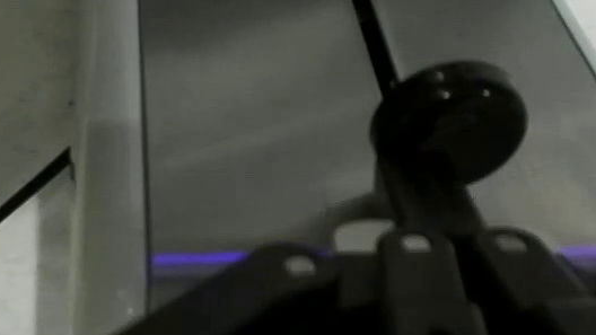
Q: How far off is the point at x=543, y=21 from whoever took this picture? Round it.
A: The point at x=543, y=21 sits 26 centimeters from the camera.
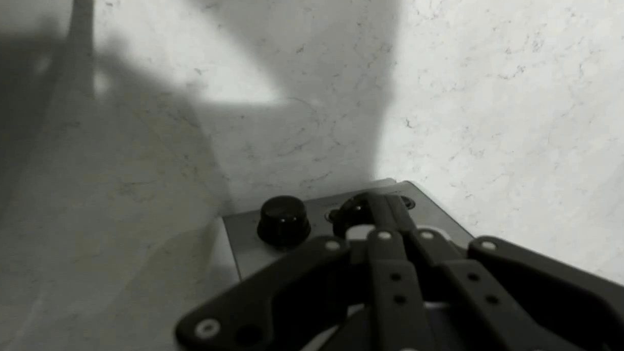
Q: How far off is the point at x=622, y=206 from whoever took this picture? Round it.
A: The point at x=622, y=206 sits 44 centimeters from the camera.
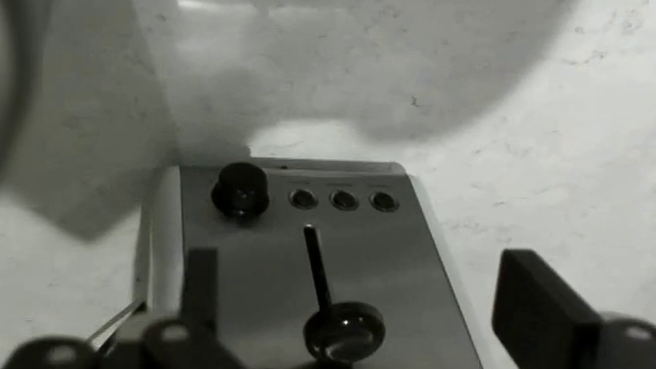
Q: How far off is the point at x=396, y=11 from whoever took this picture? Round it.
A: The point at x=396, y=11 sits 36 centimeters from the camera.
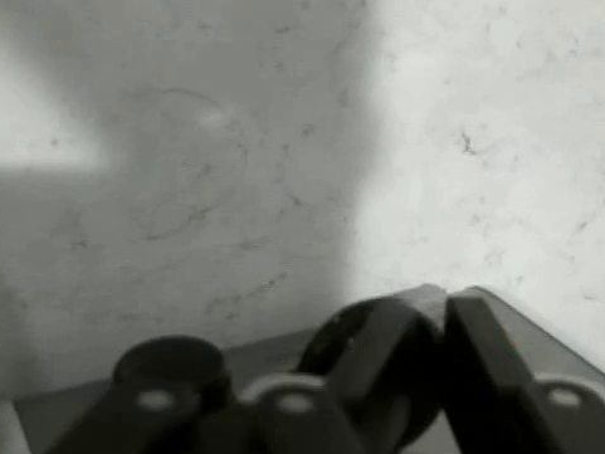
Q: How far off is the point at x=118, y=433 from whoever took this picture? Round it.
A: The point at x=118, y=433 sits 11 centimeters from the camera.
